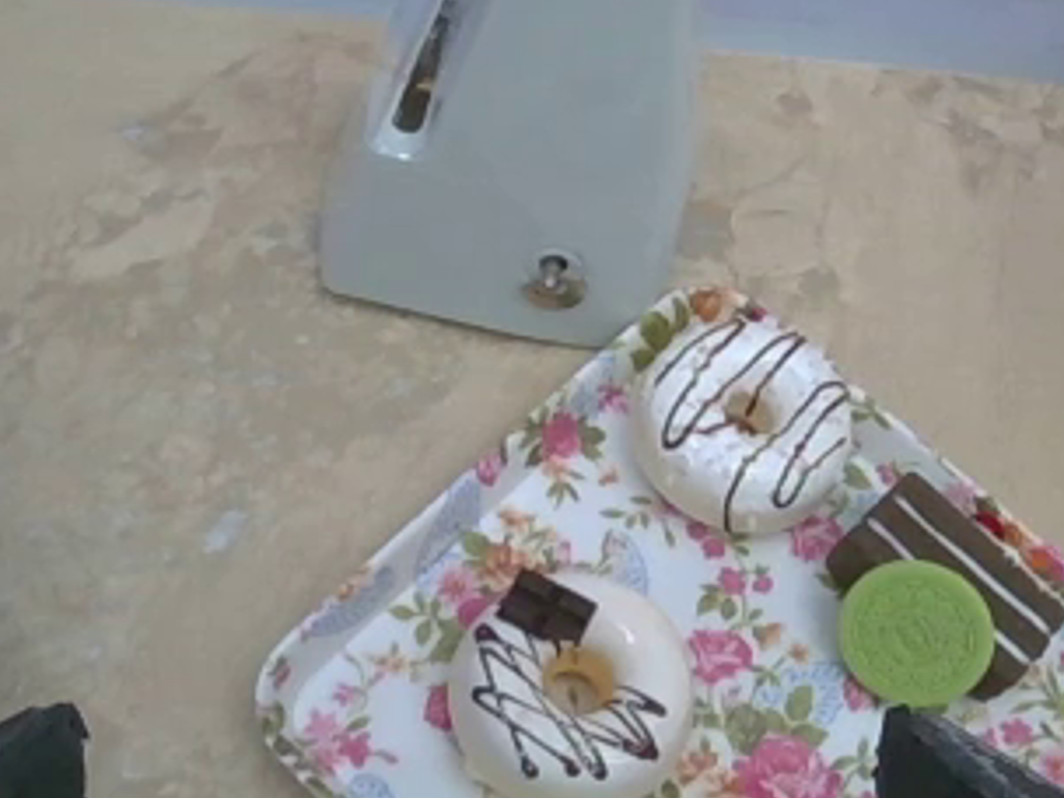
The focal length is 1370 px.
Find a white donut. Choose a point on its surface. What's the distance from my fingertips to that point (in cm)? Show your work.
Where the fingertips would meet: pixel (475, 740), depth ≈ 14.8 cm
White donut: pixel (743, 414), depth ≈ 40.9 cm
Forward = object depth − fingertip depth = 40.9 − 14.8 = 26.1 cm
Right of the fingertips ≈ 6.6 cm
Down from the fingertips ≈ -5.4 cm
Straight-line distance = √(forward² + right² + down²) = √(26.1² + 6.6² + (-5.4)²) = 27.5 cm
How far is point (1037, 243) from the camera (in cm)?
50.2
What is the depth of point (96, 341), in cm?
42.2
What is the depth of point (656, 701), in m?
0.363
